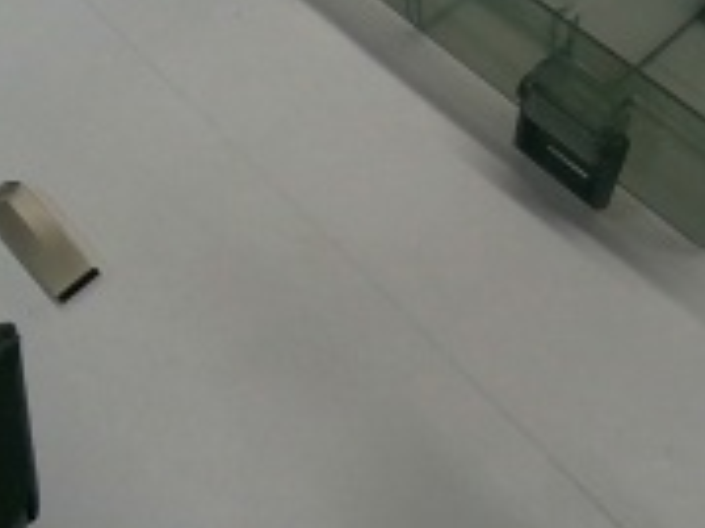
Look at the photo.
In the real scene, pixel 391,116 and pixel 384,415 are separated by 7.9 centimetres, point to point.
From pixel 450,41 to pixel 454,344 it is 8.0 centimetres.
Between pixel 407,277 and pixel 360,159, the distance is 3.6 centimetres.
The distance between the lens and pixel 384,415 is 18.4 centimetres.
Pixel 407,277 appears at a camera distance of 19.8 centimetres.
